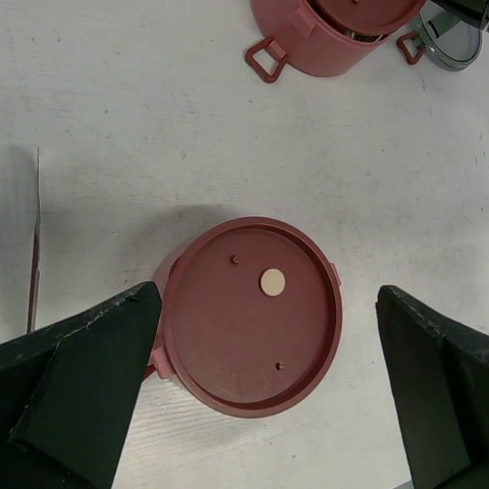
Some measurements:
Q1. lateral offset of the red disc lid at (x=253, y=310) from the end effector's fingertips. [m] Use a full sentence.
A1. I need to move sideways to line up with the red disc lid at (x=253, y=310), and the move is 0.016 m to the left.

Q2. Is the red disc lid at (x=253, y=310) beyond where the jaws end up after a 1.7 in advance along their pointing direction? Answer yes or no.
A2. Yes

